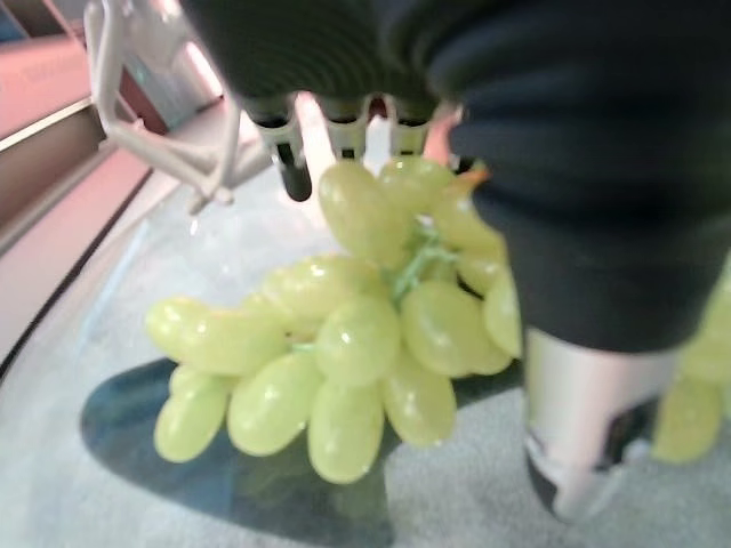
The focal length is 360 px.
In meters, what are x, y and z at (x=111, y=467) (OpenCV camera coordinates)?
(-0.126, 0.082, 0.172)

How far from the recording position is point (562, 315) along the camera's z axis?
5.3cm

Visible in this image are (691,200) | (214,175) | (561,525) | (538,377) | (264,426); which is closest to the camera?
(691,200)

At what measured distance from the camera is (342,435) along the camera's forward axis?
0.367 ft

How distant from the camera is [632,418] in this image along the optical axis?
0.06m

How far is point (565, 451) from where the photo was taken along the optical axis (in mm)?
62

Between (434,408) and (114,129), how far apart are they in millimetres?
350

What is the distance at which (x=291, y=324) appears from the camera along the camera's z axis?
0.13 meters

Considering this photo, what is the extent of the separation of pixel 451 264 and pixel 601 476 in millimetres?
73

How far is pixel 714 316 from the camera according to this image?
87 mm

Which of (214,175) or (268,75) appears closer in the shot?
(268,75)

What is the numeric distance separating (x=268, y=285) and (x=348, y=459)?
0.227 feet

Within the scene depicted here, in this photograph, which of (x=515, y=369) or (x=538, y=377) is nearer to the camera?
(x=538, y=377)

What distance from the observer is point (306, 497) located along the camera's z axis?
131mm

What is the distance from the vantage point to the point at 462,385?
134 mm

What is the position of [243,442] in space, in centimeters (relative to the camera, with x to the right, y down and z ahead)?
(-4.6, 5.2, 12.8)

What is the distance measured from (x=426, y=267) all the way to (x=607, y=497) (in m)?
0.08
